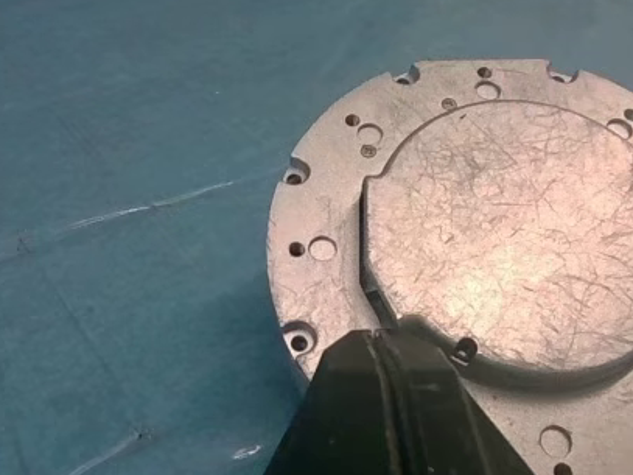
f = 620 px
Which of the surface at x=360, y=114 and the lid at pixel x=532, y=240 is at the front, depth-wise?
The lid at pixel x=532, y=240
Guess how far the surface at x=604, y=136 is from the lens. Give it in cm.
Roughly 13.2 cm
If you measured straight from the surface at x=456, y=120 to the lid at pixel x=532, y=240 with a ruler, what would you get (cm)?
Roughly 3.2 cm
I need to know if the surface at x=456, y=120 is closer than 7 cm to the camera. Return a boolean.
False
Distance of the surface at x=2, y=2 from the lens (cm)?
Roughly 28.3 cm
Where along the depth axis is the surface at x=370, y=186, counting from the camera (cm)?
Roughly 12.4 cm
